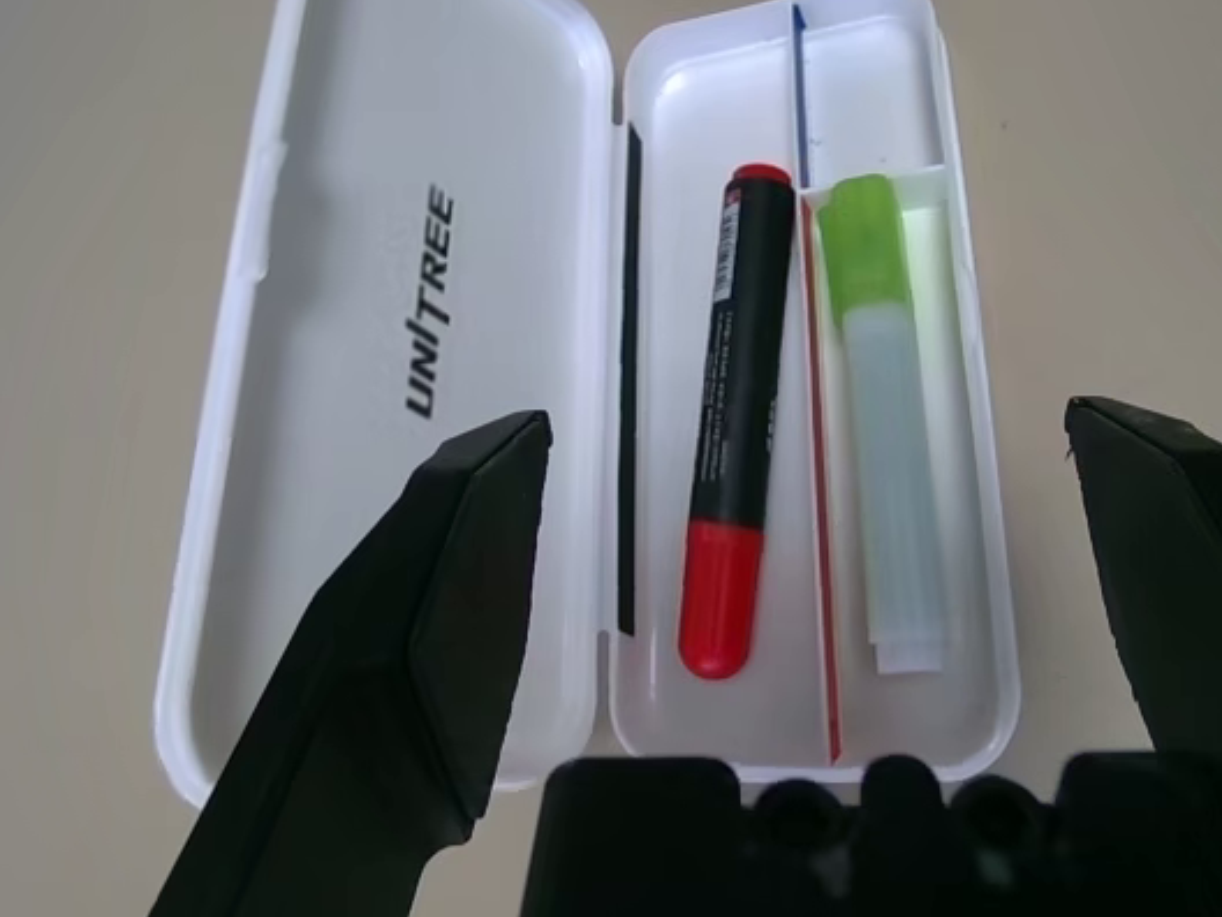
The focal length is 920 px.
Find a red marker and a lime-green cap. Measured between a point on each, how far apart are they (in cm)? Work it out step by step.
Red marker: pixel (748, 306), depth ≈ 22.1 cm
Lime-green cap: pixel (862, 225), depth ≈ 21.4 cm
Difference in the image plane ≈ 3.2 cm
Depth difference = 22.1 - 21.4 = 0.7 cm
Straight-line distance = √(difference in the image plane² + depth difference²) = √(3.2² + 0.7²) = 3.3 cm
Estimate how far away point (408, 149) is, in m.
0.20
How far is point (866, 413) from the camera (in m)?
0.21
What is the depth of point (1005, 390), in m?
0.21
